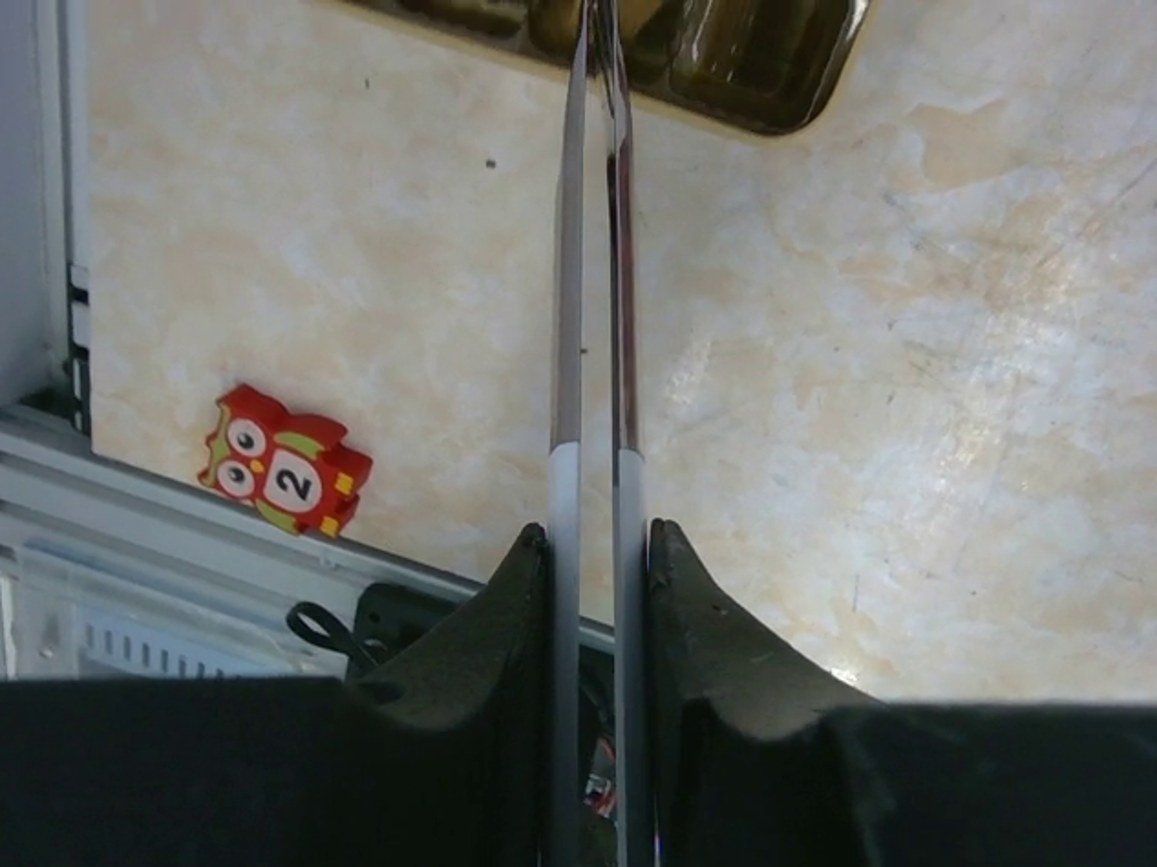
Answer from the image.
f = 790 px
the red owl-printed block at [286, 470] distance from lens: 34.7 cm
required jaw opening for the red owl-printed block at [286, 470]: 6.9 cm
